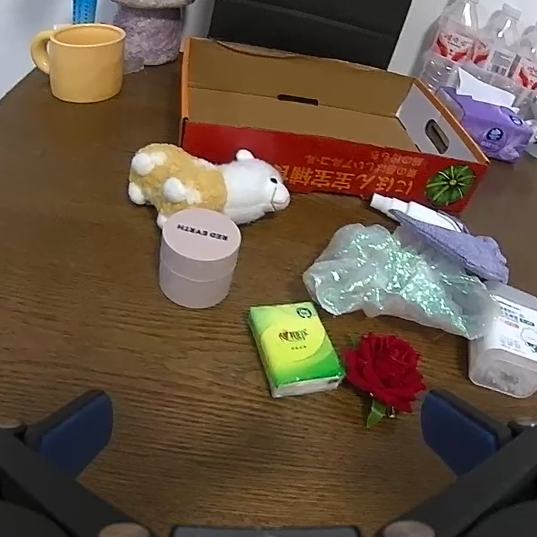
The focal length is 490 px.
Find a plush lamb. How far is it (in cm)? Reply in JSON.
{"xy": [169, 178], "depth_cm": 37.0}
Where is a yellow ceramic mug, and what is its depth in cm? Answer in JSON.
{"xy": [82, 58], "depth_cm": 49.5}
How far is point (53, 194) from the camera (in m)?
0.409
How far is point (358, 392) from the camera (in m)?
0.330
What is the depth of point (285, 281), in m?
0.392
